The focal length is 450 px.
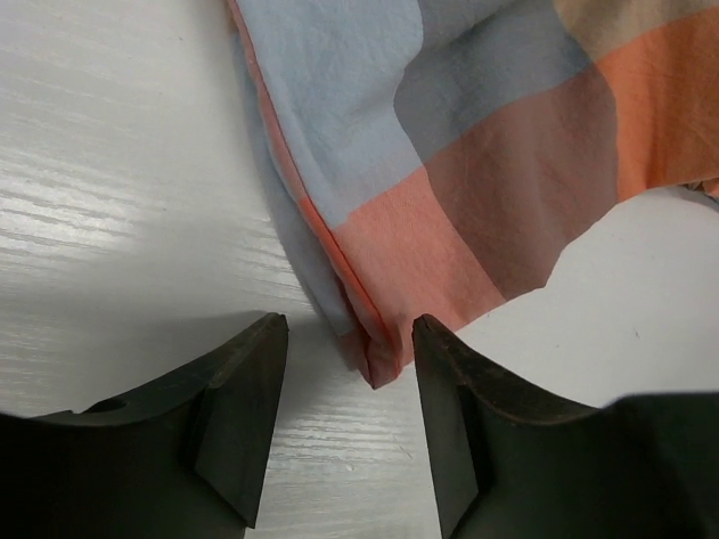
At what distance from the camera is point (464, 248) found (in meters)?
0.174

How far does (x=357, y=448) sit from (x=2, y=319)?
115mm

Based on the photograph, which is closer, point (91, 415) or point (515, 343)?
point (91, 415)

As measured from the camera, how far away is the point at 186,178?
13.6cm

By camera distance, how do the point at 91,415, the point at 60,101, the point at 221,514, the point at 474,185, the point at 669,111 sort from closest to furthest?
the point at 91,415 → the point at 221,514 → the point at 60,101 → the point at 474,185 → the point at 669,111

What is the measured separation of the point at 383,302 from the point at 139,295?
7.7cm

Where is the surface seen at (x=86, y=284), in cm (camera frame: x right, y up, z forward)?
(-7.7, -0.4, 12.6)

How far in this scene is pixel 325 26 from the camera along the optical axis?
0.140 metres

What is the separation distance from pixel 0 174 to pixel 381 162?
4.36 inches

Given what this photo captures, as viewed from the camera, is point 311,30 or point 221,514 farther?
point 311,30

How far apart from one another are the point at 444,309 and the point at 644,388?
140mm

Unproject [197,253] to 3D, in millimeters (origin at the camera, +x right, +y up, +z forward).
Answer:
(-50, 5, 138)

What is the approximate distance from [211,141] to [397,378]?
0.105 meters

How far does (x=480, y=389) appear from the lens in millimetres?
84

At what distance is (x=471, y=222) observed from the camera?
0.571ft

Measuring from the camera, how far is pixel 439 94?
16.8 centimetres

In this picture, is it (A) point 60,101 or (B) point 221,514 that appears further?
(A) point 60,101

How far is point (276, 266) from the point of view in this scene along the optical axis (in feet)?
0.486

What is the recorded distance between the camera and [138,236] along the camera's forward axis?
0.131m

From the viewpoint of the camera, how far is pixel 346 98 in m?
0.146

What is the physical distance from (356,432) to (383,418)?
0.012m

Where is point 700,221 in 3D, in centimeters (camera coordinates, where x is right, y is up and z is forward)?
(19.4, 2.7, 24.9)

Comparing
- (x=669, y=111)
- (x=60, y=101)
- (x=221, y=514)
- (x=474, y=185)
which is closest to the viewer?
(x=221, y=514)
